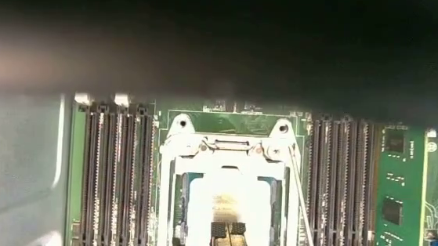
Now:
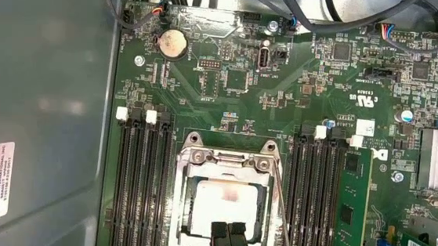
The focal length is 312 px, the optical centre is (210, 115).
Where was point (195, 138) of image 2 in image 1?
[183, 123]
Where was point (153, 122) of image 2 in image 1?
[126, 104]
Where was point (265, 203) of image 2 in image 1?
[280, 202]
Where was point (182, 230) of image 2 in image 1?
[174, 245]
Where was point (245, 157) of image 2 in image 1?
[251, 144]
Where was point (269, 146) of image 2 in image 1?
[280, 128]
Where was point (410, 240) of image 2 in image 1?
out of view
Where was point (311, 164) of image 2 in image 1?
[337, 147]
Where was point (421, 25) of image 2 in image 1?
out of view
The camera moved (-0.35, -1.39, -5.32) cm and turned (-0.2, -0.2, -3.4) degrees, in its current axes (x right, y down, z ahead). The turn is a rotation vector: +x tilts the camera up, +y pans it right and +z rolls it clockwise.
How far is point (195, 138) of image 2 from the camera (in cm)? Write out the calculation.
Same point in image 1: (183, 123)
Lens distortion: small
Without the rotation = (183, 123) rotated by (0.2, 0.2, 3.4) degrees = (184, 120)
Disparity in y = 120 - 138 = -18 px
Pixels from centre = 120 - 115 = 5 px
Depth = (focal length * move down - pixels from centre * move ahead) / disparity = (312 * (-1.39) - 5 * (-5.32)) / (-18) = (-433.68 - (-26.6)) / (-18) = -407.08 / (-18) = 22.6 cm
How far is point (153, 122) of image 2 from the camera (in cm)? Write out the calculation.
Same point in image 1: (126, 104)
Lens distortion: small
Without the rotation = (126, 104) rotated by (0.2, 0.2, 3.4) degrees = (128, 98)
Disparity in x = 128 - 153 = -25 px
Pixels from centre = 128 - 210 = -82 px
Depth = (focal length * move right - pixels from centre * move ahead) / disparity = (312 * (-0.35) - (-82) * (-5.32)) / (-25) = (-109.2 - 436.24) / (-25) = -545.44 / (-25) = 21.8 cm
